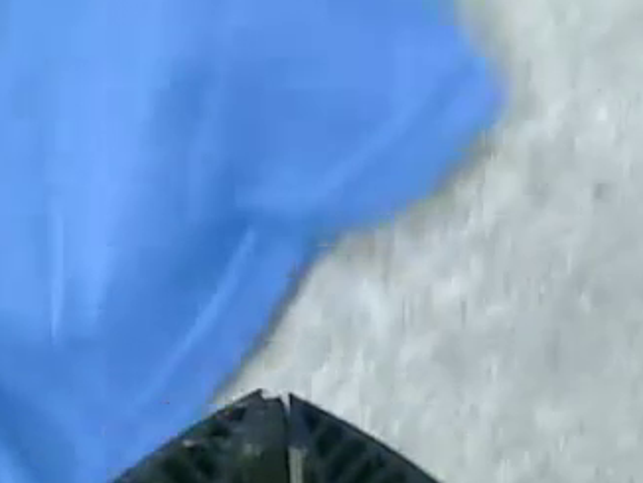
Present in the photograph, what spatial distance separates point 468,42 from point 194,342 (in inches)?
3.78

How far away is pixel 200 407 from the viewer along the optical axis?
221 millimetres

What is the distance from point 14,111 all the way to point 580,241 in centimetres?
13.8

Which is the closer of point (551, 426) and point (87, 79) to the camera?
point (87, 79)

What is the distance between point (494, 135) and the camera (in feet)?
0.711

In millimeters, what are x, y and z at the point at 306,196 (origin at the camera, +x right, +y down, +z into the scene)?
(-3, -11, 213)

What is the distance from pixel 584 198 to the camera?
223mm

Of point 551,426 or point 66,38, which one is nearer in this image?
point 66,38

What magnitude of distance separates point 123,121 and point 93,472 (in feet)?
0.285

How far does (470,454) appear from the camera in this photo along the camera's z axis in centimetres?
23.4

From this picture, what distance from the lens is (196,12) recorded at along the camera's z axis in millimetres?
201

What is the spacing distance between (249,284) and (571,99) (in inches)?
3.52

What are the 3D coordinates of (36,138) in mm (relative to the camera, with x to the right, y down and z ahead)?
(-63, -22, 202)

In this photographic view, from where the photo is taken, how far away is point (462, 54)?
0.211 metres

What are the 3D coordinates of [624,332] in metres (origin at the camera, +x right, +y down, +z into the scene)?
(0.080, 0.024, 0.233)

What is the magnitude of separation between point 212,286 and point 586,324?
0.097 m

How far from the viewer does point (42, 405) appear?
215 millimetres

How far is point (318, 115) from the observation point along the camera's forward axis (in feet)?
0.687

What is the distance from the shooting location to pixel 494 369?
23.0cm
